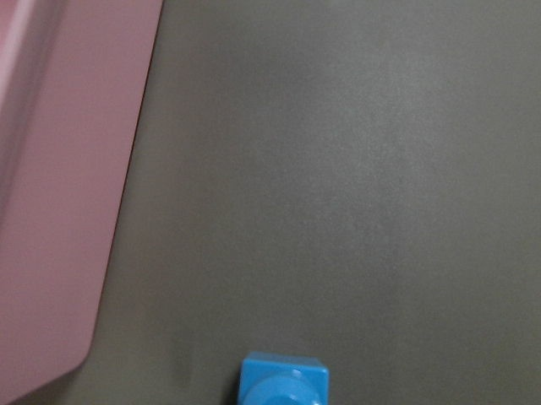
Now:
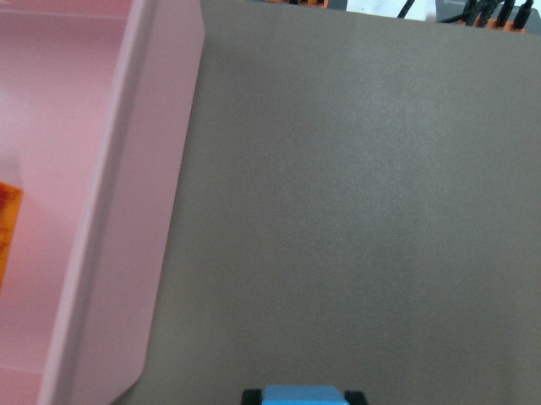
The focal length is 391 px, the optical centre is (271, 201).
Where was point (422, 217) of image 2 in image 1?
[408, 176]
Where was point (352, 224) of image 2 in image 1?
[331, 185]
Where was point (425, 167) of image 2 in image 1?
[411, 123]
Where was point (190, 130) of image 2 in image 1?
[146, 81]
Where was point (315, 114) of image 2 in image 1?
[289, 65]
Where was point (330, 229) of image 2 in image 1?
[306, 190]
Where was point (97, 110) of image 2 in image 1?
hidden
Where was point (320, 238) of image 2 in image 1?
[294, 200]
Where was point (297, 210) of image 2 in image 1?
[268, 170]
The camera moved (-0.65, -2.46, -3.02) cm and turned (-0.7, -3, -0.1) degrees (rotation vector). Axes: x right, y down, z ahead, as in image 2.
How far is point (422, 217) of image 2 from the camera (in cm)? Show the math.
In image 1: (408, 176)
Lens distortion: small
Without the rotation = (408, 176) rotated by (0.7, 3, 0.1) degrees = (432, 171)
Disparity in y = 171 - 217 = -46 px
Pixels from centre = 171 - 201 = -30 px
Depth = (focal length · move down - pixels from centre · move ahead) / disparity = (391 · (-2.46) - (-30) · (-3.02)) / (-46) = (-961.86 - 90.6) / (-46) = -1052.46 / (-46) = 22.9 cm
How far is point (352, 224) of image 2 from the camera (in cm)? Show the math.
In image 1: (331, 185)
Lens distortion: small
Without the rotation = (331, 185) rotated by (0.7, 3, 0.1) degrees = (352, 180)
Disparity in y = 180 - 224 = -44 px
Pixels from centre = 180 - 201 = -21 px
Depth = (focal length · move down - pixels from centre · move ahead) / disparity = (391 · (-2.46) - (-21) · (-3.02)) / (-44) = (-961.86 - 63.42) / (-44) = -1025.28 / (-44) = 23.3 cm
